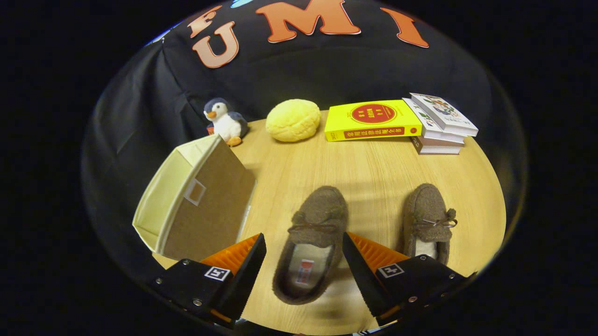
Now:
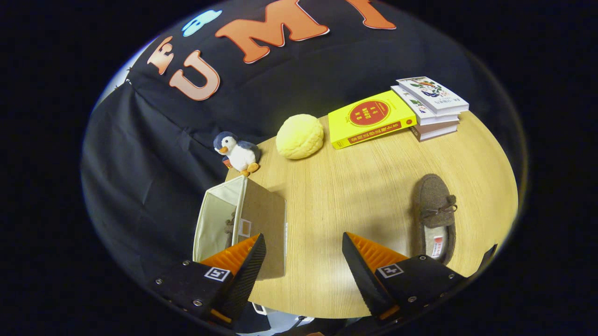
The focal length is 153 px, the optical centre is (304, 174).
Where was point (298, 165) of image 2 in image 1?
[282, 148]
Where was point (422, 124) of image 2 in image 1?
[426, 136]
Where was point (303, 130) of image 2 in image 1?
[299, 111]
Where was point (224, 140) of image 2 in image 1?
[216, 105]
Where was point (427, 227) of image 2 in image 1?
[421, 241]
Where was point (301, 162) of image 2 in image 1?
[286, 146]
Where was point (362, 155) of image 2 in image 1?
[355, 151]
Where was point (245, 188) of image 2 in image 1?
[214, 147]
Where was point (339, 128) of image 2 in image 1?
[338, 120]
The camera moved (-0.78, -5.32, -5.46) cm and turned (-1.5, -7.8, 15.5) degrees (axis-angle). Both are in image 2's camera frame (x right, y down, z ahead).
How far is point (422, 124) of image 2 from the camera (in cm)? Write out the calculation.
Same point in image 1: (426, 136)
Lens distortion: too large to triangulate
Depth ≈ 30.5 cm
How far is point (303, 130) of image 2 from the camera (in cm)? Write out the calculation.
Same point in image 1: (299, 111)
Lens distortion: too large to triangulate
Depth ≈ 43.0 cm
